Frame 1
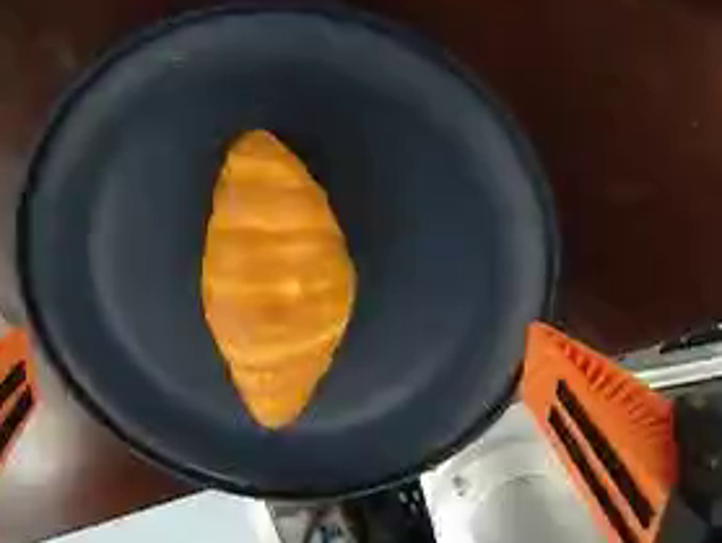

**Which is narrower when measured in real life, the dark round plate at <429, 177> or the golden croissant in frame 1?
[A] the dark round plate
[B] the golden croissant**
B

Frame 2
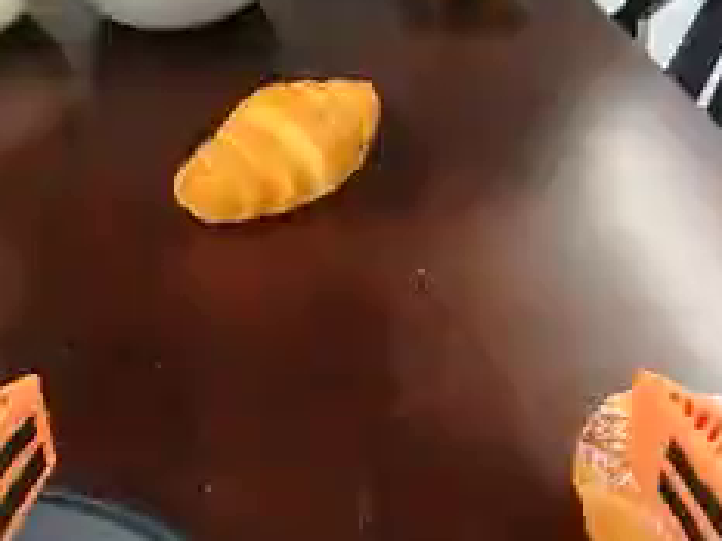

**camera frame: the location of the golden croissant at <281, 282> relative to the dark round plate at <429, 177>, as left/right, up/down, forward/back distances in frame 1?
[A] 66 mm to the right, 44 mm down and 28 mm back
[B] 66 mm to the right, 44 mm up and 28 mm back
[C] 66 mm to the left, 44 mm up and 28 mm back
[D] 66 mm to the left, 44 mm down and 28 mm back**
D

